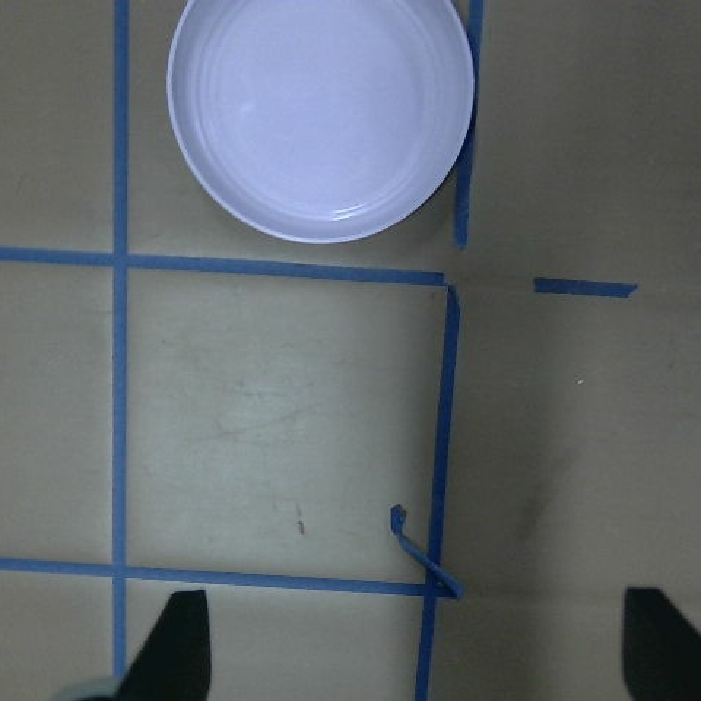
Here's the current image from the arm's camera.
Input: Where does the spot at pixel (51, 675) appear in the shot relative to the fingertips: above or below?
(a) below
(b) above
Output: (a)
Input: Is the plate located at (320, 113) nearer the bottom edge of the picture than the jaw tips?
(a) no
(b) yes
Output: (a)
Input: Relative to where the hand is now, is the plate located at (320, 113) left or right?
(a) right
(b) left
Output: (b)
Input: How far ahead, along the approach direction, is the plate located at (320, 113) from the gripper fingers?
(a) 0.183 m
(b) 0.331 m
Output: (b)
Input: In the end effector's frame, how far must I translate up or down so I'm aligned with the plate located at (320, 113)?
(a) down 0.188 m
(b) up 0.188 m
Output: (b)
